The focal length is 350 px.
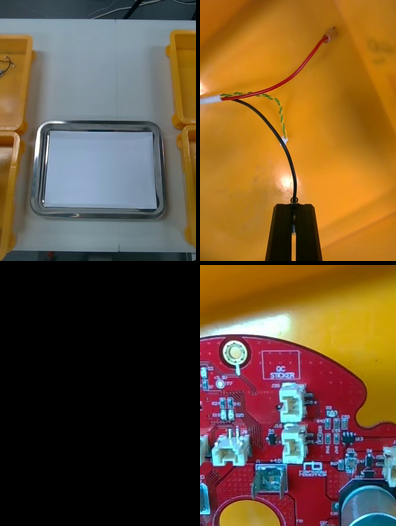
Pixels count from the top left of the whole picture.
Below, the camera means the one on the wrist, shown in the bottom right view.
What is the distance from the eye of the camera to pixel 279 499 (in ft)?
0.34

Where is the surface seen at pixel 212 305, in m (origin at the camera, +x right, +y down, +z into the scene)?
(-0.034, -0.035, 0.144)

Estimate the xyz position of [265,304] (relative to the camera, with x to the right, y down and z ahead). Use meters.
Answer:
(-0.012, -0.036, 0.143)

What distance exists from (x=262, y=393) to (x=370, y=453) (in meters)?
0.04

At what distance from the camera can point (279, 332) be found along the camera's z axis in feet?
0.47

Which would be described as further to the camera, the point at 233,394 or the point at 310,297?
the point at 310,297

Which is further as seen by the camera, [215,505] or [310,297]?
[310,297]

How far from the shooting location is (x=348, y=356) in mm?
144

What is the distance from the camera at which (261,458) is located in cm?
10.2

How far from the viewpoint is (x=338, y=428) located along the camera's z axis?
9.9 centimetres

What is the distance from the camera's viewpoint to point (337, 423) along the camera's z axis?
0.10 meters

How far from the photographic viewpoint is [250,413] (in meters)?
0.10

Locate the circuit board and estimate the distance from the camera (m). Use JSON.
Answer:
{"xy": [311, 407], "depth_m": 0.098}

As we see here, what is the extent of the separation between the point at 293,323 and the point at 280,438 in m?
0.06

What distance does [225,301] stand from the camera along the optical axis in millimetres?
143

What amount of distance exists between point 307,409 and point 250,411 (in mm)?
16
